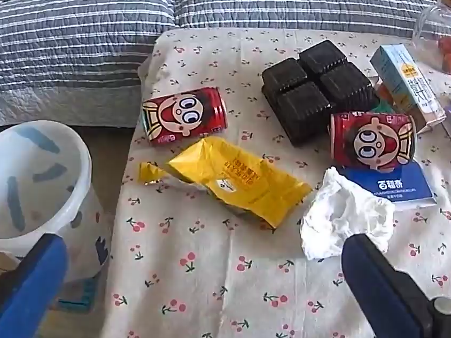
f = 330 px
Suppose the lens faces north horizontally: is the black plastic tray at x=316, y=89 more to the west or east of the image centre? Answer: east
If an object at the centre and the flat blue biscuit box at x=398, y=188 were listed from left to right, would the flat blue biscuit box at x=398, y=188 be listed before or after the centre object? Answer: after
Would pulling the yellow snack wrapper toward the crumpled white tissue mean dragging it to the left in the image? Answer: no
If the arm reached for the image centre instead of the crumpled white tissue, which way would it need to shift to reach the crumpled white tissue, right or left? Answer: right
